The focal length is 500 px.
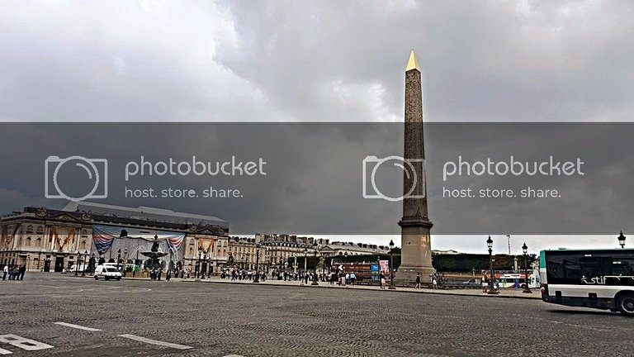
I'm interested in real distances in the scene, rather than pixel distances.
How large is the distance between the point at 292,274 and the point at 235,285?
106 feet

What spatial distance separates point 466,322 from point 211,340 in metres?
7.56

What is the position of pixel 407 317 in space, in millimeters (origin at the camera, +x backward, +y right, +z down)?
(-14852, 2692, 4142)

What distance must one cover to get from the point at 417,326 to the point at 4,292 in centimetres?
2074

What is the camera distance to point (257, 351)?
8234 mm

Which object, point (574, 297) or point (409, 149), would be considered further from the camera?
point (409, 149)

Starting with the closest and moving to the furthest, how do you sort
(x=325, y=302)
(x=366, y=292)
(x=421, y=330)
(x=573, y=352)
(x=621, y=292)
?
(x=573, y=352) < (x=421, y=330) < (x=621, y=292) < (x=325, y=302) < (x=366, y=292)

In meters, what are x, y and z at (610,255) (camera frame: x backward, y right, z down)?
(-17.39, 10.23, 2.69)

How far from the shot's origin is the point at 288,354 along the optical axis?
8.04 metres

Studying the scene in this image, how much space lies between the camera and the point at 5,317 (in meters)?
12.7

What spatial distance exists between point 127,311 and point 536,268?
241 ft

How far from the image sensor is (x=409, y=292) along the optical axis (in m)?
33.3

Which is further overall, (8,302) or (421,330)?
(8,302)

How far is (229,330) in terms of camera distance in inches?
431

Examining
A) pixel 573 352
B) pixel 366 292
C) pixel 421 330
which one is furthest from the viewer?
pixel 366 292

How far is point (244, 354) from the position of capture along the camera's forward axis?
311 inches

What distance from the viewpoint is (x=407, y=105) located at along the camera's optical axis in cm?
3841

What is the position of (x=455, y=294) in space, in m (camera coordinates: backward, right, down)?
(-32.69, 9.06, 7.60)

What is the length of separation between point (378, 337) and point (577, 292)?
10972 mm

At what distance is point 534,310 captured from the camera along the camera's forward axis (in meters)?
19.8

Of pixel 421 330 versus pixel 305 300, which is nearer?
pixel 421 330

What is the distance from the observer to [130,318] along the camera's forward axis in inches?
521

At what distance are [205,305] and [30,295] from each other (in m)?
9.24
